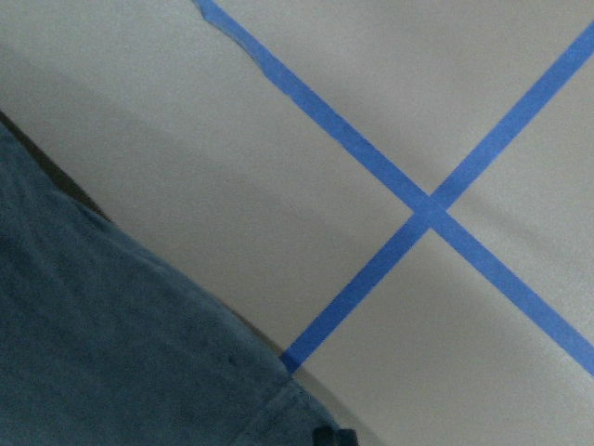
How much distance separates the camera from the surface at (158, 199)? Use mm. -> 211 millimeters
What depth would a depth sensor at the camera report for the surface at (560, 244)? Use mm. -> 195 millimeters
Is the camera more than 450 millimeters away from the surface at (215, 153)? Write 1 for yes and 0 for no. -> 0
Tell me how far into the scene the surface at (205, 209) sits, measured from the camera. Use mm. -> 209 millimeters
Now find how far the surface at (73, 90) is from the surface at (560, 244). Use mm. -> 244 millimeters
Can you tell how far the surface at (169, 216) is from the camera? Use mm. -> 210 millimeters
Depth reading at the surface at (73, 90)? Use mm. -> 214 millimeters
